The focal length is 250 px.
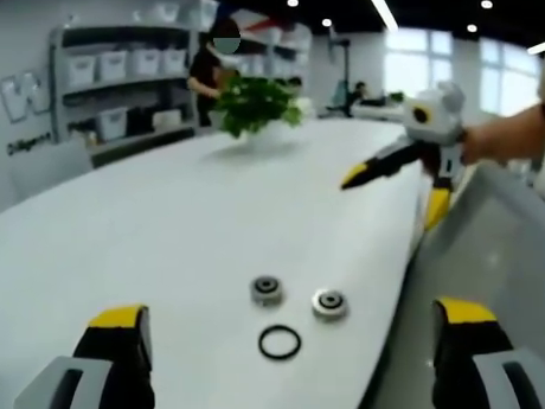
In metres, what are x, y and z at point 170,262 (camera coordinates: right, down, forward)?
(-0.168, 0.096, 0.383)

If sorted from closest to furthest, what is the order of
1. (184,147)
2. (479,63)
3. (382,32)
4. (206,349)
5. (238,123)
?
(206,349), (238,123), (184,147), (479,63), (382,32)

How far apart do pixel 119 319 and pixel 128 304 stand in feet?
0.887

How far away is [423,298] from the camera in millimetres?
278

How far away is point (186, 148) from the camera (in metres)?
1.136

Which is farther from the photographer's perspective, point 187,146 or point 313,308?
point 187,146

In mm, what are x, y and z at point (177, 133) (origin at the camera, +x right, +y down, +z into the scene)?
(-1141, -827, 2761)

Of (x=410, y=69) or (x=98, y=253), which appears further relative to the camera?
(x=410, y=69)

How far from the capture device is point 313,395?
7.36 inches

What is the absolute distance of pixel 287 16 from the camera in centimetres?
370.4

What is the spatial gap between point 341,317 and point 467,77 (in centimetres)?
518.8

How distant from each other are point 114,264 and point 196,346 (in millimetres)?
234

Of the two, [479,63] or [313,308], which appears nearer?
[313,308]

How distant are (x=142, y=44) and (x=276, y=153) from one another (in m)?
2.333

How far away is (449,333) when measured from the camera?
0.219 ft

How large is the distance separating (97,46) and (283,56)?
2.818m

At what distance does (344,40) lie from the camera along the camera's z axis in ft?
5.914

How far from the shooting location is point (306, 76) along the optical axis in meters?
4.144

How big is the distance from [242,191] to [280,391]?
0.498 m

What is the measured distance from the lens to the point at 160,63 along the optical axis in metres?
1.891

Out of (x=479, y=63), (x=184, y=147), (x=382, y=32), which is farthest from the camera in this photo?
(x=382, y=32)

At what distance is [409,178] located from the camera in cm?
66.0

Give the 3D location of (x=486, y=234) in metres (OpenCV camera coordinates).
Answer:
(0.239, 0.038, 0.207)
